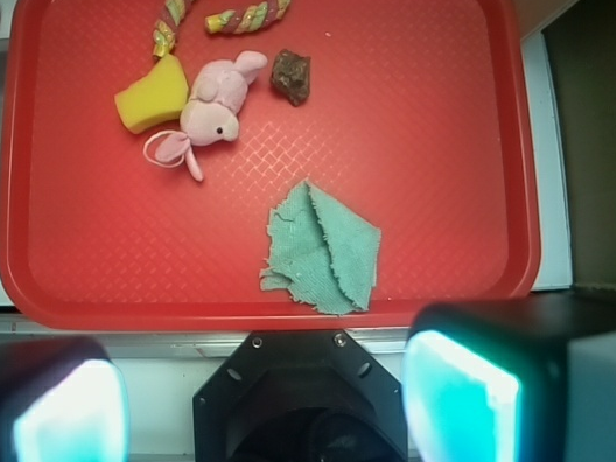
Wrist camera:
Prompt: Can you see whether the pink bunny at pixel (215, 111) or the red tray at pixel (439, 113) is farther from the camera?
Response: It would be the red tray.

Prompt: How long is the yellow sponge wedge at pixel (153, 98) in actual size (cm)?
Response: 5.5 cm.

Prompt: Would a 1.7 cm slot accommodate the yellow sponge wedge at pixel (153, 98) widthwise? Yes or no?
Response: no

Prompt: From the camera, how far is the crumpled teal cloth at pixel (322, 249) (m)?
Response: The depth is 0.281 m.

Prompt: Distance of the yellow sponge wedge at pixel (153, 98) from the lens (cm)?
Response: Maybe 27.0 cm.

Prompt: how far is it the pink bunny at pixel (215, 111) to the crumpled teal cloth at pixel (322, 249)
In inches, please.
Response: Somewhere around 4.8 in.

